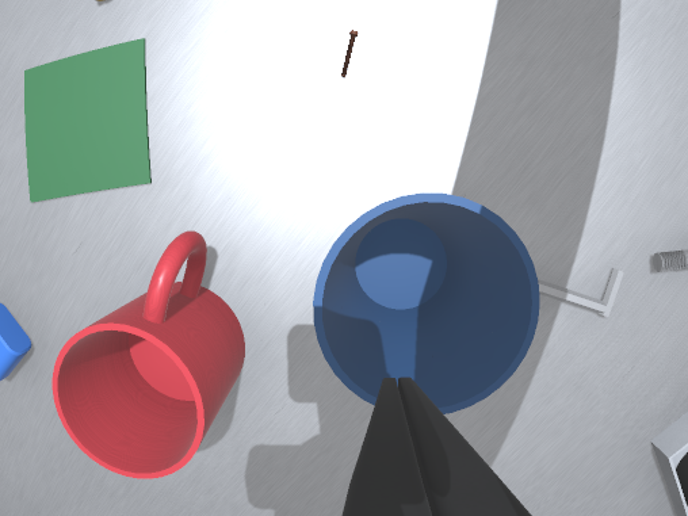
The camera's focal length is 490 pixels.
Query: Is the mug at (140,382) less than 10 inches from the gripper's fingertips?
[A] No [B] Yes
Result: [B] Yes
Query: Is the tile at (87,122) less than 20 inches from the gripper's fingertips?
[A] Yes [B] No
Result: [A] Yes
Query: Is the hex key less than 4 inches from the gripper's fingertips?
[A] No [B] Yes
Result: [A] No
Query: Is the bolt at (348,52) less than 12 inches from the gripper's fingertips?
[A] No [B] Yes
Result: [B] Yes
